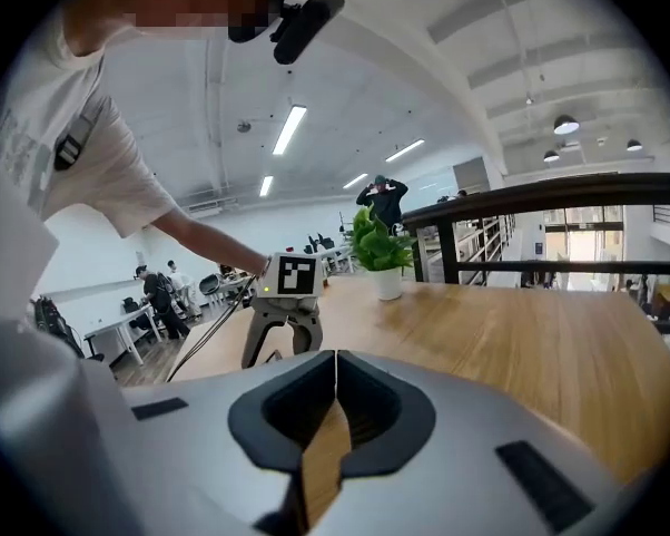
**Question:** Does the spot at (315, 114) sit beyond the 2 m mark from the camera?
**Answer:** yes

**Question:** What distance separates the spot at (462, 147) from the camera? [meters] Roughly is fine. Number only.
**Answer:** 3.5

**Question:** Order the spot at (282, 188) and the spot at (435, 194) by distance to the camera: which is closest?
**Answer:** spot at (435, 194)

